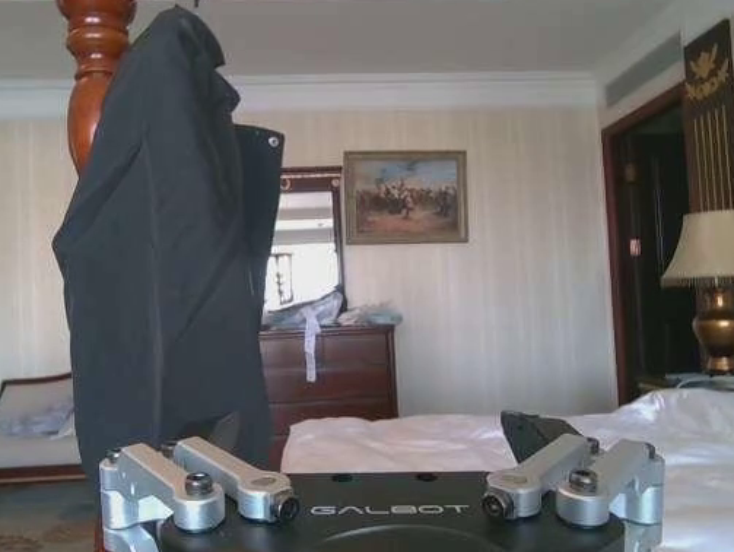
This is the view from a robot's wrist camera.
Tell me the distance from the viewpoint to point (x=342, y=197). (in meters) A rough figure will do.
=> 3.80m
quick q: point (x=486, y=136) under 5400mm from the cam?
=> Yep
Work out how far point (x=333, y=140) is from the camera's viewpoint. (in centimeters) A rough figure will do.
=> 383cm
